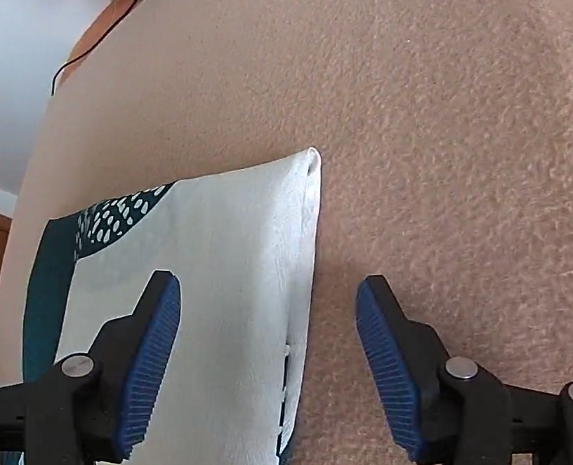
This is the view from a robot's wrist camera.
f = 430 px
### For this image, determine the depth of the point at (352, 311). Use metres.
I'd say 0.119 m.

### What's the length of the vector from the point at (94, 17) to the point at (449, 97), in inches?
approx 21.8 in

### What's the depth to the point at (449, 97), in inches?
Roughly 4.6 in.

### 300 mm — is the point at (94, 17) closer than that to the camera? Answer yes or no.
No

